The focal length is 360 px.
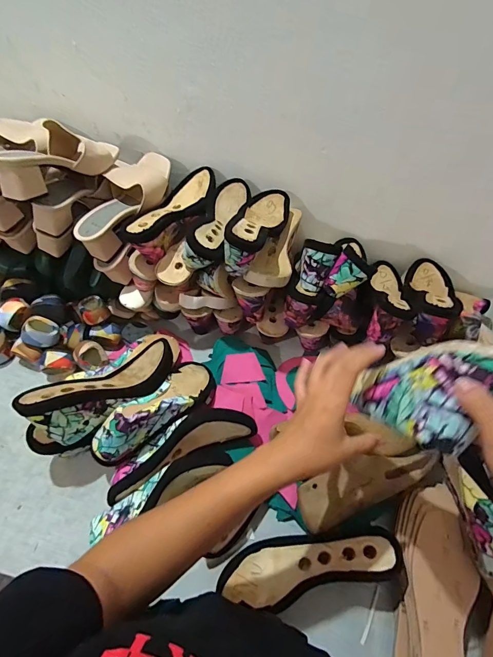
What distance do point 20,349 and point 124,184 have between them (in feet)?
1.190

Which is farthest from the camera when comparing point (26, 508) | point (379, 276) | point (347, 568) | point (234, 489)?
point (379, 276)

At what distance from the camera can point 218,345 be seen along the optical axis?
0.699 m

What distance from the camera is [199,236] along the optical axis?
543 mm

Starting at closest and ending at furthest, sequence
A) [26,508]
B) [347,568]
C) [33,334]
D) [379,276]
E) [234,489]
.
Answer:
1. [234,489]
2. [347,568]
3. [26,508]
4. [33,334]
5. [379,276]

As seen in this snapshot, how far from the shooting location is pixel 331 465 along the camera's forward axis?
0.342m

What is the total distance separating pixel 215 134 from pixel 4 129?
13.45 inches

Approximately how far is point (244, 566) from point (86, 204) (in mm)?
630

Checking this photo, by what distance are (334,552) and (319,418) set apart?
25.6 cm

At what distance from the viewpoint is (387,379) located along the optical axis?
0.351 m

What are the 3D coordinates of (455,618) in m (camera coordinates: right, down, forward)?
(0.254, 0.352, 0.436)

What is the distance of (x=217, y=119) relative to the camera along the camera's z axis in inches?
24.90

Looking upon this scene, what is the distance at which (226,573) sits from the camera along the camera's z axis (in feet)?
1.590

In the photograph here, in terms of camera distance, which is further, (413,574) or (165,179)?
(165,179)

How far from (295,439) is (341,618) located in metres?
0.327

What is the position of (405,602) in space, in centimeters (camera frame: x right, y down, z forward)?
(20.6, 35.4, 46.5)

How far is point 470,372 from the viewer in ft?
0.887

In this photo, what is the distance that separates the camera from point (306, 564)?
0.495m

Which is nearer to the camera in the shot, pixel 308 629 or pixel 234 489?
pixel 234 489

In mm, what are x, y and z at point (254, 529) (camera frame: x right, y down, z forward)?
(13, 304, 542)

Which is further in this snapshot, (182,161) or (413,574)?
(182,161)

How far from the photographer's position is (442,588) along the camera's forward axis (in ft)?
1.497

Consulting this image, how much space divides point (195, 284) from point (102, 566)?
0.464 meters
